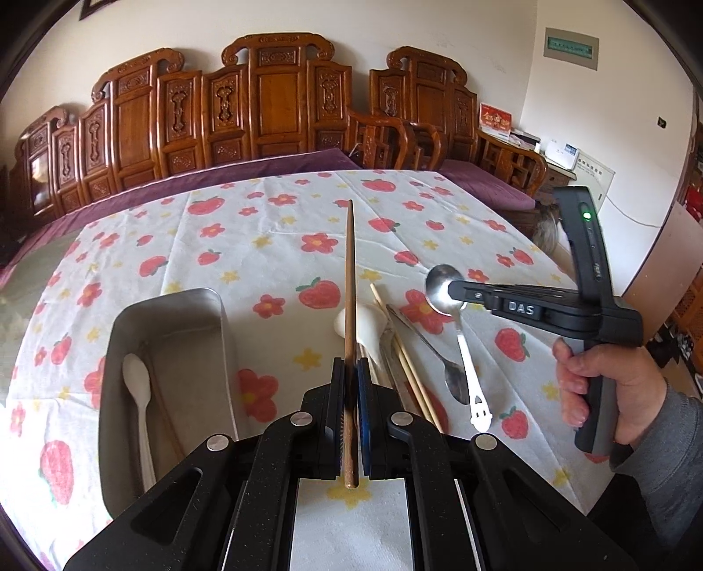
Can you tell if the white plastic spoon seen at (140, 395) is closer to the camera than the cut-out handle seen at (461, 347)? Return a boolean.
true
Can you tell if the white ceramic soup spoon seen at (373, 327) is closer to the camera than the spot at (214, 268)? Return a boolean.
true
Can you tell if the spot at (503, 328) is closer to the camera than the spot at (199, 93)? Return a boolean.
true
